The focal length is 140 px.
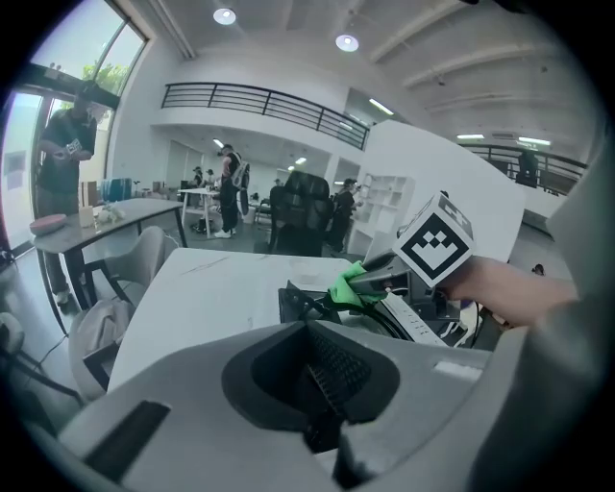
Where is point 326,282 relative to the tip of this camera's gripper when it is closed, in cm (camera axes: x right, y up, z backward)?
(6.0, -5.9, -35.6)

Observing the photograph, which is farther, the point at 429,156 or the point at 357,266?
the point at 429,156

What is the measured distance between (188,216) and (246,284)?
347.0 centimetres

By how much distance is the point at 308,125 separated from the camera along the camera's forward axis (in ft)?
10.45

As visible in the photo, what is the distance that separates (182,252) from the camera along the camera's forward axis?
36.8cm

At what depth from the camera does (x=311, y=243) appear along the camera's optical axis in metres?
1.17

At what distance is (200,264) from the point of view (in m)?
0.35

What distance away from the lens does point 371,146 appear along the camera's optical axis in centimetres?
335.0

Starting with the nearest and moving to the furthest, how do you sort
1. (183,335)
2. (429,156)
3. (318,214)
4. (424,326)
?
(183,335)
(424,326)
(318,214)
(429,156)

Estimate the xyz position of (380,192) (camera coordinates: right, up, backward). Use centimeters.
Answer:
(163.0, 120.6, -286.5)

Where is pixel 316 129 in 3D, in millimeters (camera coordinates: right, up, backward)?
(298, 3173, -3248)

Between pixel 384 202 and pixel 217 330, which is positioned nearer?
pixel 217 330

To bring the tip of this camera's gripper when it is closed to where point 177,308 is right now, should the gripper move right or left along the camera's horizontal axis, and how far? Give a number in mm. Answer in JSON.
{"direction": "left", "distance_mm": 250}

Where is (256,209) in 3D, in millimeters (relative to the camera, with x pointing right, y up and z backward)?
(-1203, 944, -3376)

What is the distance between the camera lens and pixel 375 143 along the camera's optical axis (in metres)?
3.21

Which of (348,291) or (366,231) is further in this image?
(366,231)

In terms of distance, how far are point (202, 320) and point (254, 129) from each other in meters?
4.20

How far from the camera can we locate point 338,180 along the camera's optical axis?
412.1 centimetres

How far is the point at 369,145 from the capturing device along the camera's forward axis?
3.43m

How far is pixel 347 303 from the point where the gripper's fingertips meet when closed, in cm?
14.2

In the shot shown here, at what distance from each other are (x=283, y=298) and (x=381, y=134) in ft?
14.99

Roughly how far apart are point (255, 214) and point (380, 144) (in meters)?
3.67

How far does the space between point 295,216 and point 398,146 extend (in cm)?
327.5

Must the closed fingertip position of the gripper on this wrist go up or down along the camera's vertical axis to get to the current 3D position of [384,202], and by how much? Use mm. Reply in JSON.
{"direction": "up", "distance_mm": 991}

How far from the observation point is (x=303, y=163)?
446.1 cm

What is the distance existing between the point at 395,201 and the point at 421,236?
2987 mm

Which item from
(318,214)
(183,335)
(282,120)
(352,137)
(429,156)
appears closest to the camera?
(183,335)
